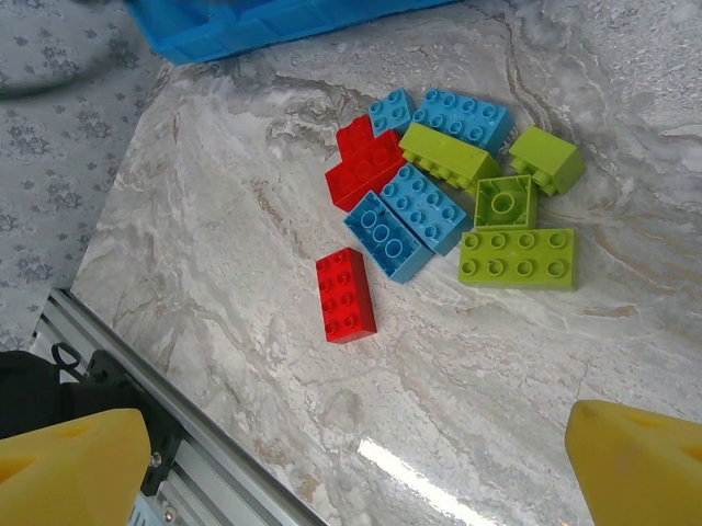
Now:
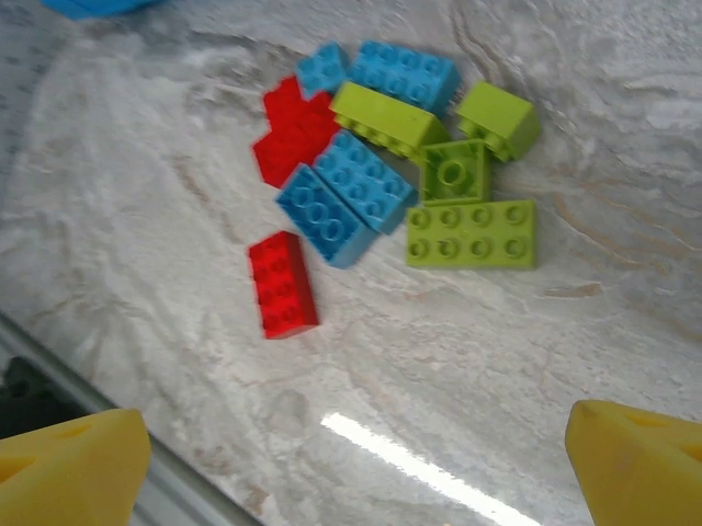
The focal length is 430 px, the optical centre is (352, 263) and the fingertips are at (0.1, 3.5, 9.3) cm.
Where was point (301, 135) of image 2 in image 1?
[369, 166]
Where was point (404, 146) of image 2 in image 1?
[461, 178]
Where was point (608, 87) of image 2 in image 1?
[647, 134]
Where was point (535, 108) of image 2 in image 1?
[579, 150]
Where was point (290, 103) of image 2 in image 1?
[361, 139]
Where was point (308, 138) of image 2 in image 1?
[376, 169]
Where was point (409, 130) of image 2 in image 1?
[466, 165]
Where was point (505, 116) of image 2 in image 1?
[552, 156]
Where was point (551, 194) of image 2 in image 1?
[592, 225]
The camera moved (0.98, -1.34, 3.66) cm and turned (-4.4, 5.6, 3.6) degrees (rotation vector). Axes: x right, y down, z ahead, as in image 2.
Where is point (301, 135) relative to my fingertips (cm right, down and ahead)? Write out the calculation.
Same point in image 1: (369, 166)
Lens distortion: small
Without the rotation = (369, 166) rotated by (4.4, -5.6, -3.6) degrees = (320, 131)
Disparity in x = 320 - 301 = 19 px
Pixels from centre = 320 - 352 = -32 px
Depth = (focal length * move right - pixels from centre * move ahead) / disparity = (430 * 0.98 - (-32) * 3.66) / 19 = (421.4 - (-117.12)) / 19 = 538.52 / 19 = 28.3 cm
Right of the camera = (x - centre x) * depth / focal length = (301 - 352) * 28.3 / 430 = -3.4 cm
Down from the camera = (y - centre y) * depth / focal length = (135 - 263) * 28.3 / 430 = -8.4 cm
Offset = (right, down, depth) - fingertips = (-3.4, -8.4, 28.3) - (0.1, 3.5, 9.3) = (-3.5, -11.9, 19.0) cm
Between the fingers? no
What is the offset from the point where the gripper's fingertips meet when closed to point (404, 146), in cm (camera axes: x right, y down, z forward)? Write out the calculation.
Same point in image 1: (461, 178)
Lens distortion: small
Without the rotation = (461, 178) rotated by (4.4, -5.6, -3.6) degrees = (412, 140)
Disparity in x = 412 - 404 = 8 px, too small to triangulate
Depth by eye ≈ 22.9 cm
Right of the camera = (x - centre x) * depth / focal length = (404 - 352) * 22.9 / 430 = 2.8 cm
Down from the camera = (y - centre y) * depth / focal length = (146 - 263) * 22.9 / 430 = -6.2 cm
Offset = (right, down, depth) - fingertips = (2.8, -6.2, 22.9) - (0.1, 3.5, 9.3) = (2.7, -9.7, 13.6) cm
Between the fingers? no
